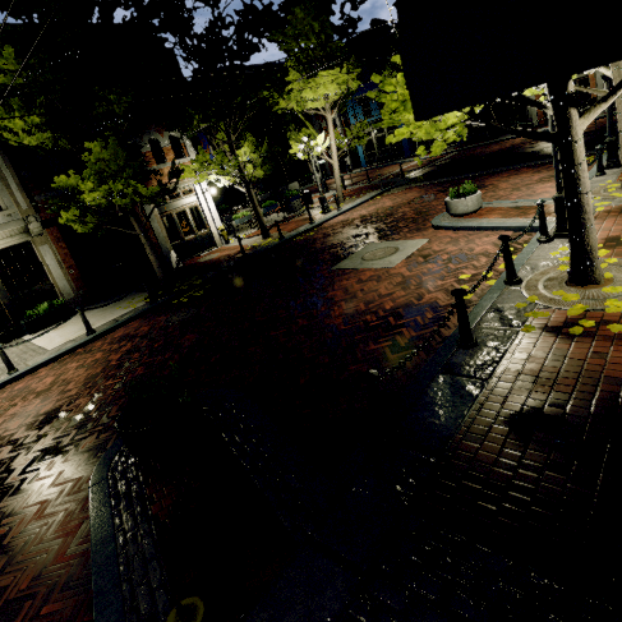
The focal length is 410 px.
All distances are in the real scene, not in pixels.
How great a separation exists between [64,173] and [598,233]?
55.5ft

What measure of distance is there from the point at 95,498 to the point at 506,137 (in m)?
30.7

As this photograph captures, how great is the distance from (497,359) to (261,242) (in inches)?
546

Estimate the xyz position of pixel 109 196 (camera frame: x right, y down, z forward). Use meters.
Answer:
(-5.90, -3.42, 11.89)

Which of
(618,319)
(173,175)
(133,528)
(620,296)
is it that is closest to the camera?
(133,528)

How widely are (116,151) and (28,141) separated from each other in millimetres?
2061

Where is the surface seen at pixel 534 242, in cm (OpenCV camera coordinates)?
(456, -143, 813)

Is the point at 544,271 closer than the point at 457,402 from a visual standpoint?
No

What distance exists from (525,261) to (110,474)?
7.43 m

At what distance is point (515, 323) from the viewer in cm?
564

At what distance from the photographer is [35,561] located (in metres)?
4.65

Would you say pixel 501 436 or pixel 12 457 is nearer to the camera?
pixel 501 436

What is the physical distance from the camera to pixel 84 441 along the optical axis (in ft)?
22.0

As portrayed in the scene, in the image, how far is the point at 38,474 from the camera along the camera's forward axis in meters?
6.22

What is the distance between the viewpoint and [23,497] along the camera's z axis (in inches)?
229

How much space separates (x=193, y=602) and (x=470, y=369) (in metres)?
3.82

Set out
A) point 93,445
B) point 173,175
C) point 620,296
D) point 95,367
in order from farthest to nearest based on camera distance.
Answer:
1. point 173,175
2. point 95,367
3. point 93,445
4. point 620,296

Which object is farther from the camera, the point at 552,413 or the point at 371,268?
the point at 371,268

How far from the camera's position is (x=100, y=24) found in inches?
419

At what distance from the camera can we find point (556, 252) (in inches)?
289

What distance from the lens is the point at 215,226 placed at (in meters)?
19.7

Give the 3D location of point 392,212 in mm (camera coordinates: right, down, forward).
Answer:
(3243, -3949, 15831)

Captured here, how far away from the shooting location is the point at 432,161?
27926 mm
